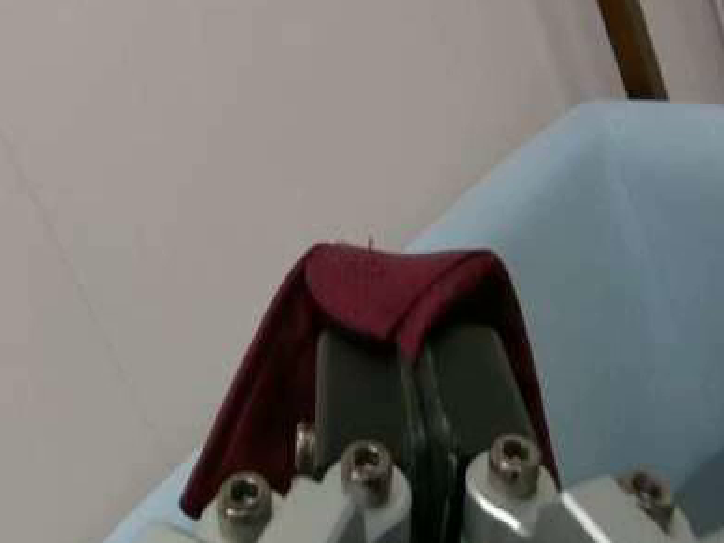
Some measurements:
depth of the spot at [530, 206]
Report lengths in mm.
Looks like 722 mm.
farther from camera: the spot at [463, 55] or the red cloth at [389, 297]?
The spot at [463, 55] is the farther one.
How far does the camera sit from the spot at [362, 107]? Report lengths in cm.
74.1 cm, roughly.
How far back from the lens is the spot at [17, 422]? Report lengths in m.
The camera is 0.538 m from the spot at [17, 422].
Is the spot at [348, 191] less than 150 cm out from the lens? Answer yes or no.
yes
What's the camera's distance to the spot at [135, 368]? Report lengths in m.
The depth is 0.597 m.
